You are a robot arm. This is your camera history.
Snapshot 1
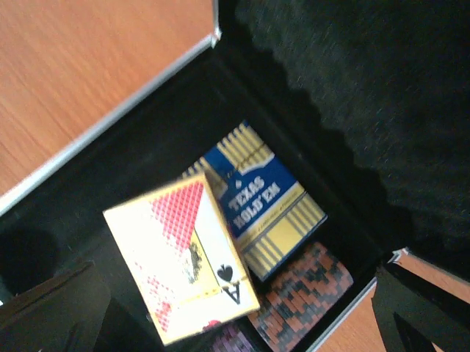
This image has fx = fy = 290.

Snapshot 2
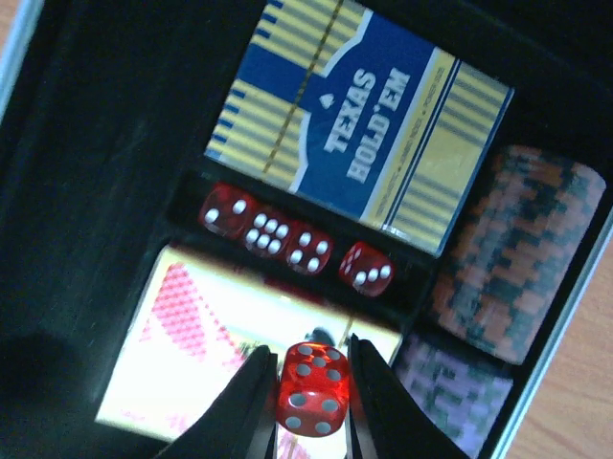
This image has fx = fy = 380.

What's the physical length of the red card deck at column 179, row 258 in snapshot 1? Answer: About 8.9 cm
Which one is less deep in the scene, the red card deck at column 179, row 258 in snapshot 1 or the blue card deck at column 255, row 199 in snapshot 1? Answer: The red card deck
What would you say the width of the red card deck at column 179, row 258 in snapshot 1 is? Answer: About 6.2 cm
